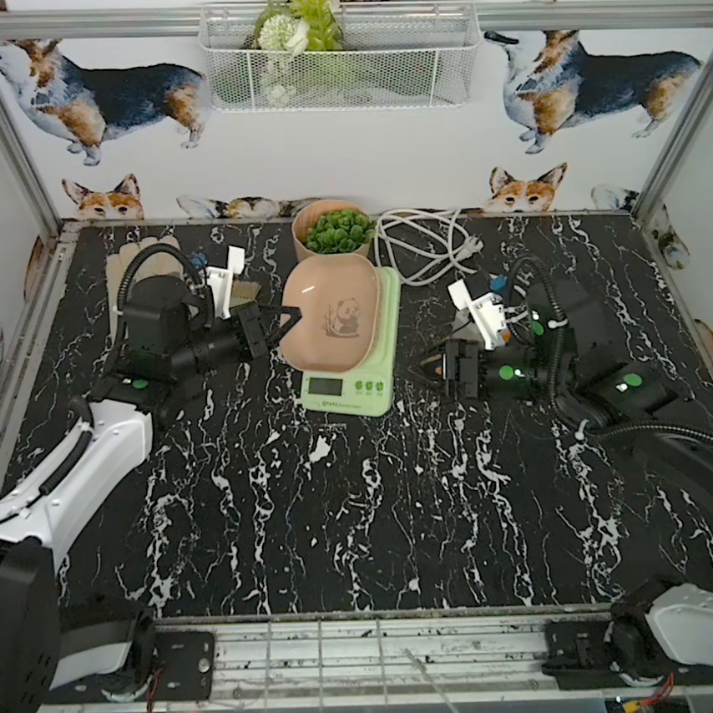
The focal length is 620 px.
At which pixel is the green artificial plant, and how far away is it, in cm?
(334, 234), 102.7 cm
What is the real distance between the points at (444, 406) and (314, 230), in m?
0.356
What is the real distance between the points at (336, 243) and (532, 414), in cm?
40.8
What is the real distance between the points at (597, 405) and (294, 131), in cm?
73.8
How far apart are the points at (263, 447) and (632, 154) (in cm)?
86.0
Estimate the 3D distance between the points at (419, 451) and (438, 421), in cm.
5.8
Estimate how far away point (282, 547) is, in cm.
84.3
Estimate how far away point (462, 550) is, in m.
0.842
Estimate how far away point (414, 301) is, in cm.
111.8
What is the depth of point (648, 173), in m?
1.209
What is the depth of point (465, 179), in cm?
122.1
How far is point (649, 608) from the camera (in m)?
0.651
